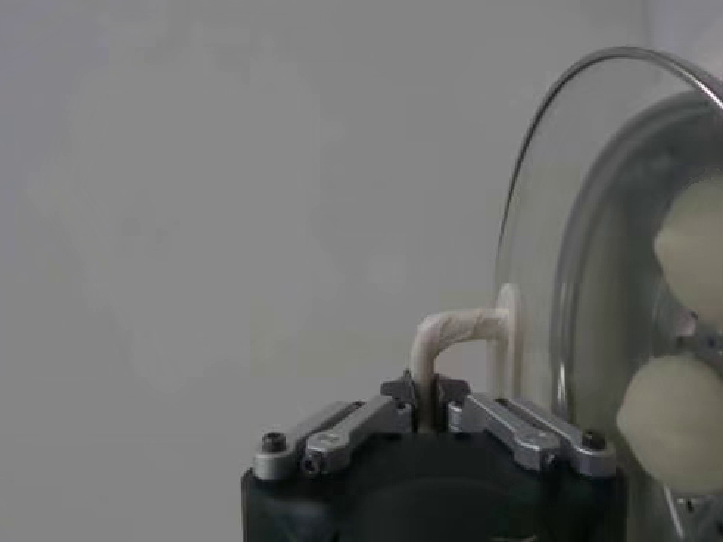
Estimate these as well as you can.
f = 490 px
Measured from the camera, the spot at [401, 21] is 22.4 inches away.
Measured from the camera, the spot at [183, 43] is 21.5 inches away.
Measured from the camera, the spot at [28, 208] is 21.4 inches away.
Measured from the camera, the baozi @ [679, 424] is 9.4 inches away.
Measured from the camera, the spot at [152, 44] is 21.5 inches away.
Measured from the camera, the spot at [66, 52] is 21.5 inches away.
